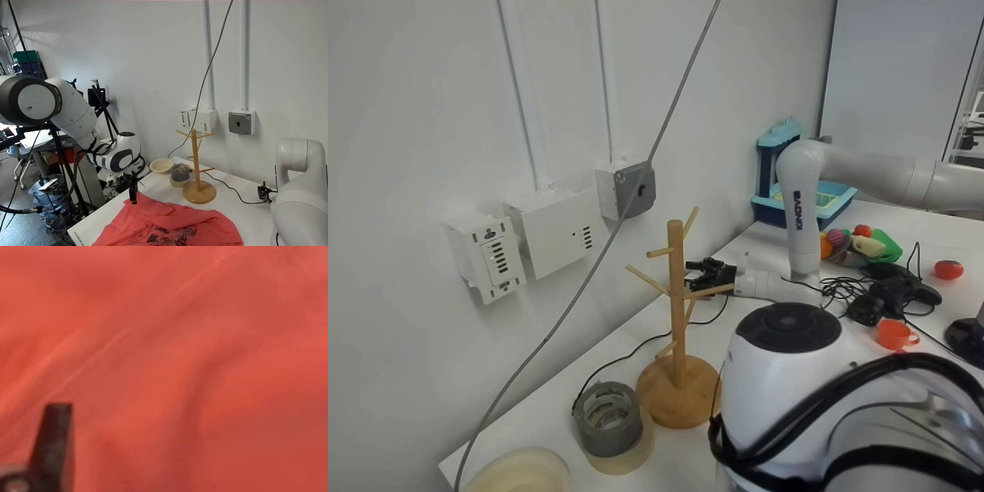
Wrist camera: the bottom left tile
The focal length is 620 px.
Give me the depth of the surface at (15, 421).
0.183 m.
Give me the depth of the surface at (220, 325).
0.184 m.
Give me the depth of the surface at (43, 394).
0.182 m.
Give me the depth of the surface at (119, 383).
0.186 m.
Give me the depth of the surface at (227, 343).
0.186 m.
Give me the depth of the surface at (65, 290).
0.182 m.
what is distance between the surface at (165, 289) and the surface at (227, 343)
0.025 m.
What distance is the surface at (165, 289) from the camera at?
0.178 m.
